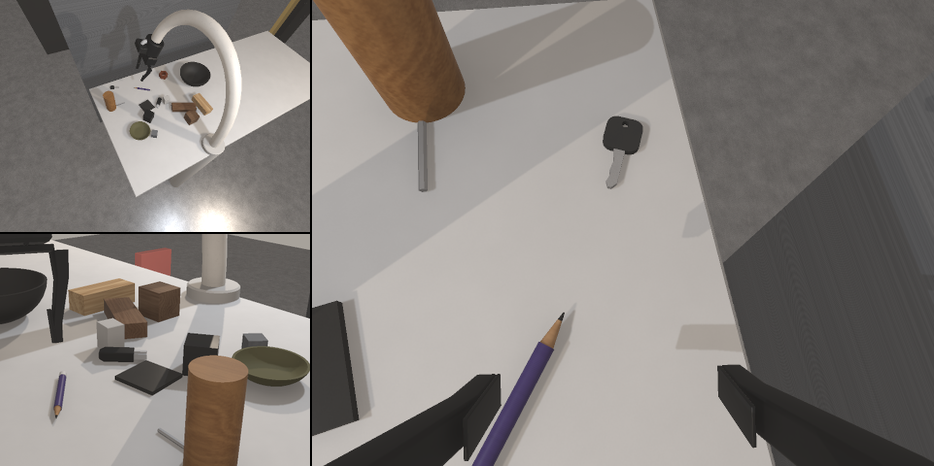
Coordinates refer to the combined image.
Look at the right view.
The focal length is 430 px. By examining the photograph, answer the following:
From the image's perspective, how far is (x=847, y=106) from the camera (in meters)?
1.301

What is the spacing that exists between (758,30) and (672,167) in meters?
1.354

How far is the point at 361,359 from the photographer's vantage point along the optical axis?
0.189 metres

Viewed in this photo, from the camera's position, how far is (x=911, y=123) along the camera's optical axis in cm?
46.8

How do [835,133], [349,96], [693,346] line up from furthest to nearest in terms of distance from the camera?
[835,133] → [349,96] → [693,346]

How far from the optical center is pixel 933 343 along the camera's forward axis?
48.1 centimetres

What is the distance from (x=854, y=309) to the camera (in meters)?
0.608

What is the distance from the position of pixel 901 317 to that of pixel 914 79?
1.168 meters

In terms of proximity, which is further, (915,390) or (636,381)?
(915,390)

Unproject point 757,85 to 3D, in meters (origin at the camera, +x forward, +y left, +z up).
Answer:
(1.300, -0.404, 0.442)

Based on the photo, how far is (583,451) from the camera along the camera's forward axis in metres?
0.184

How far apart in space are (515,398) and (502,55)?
0.610 ft

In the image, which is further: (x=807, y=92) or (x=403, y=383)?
(x=807, y=92)

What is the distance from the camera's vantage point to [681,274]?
8.40 inches

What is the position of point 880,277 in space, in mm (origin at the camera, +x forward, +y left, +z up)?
(549, -326, -57)

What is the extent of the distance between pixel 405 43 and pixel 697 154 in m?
1.072

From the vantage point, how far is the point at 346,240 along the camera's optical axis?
0.206 meters

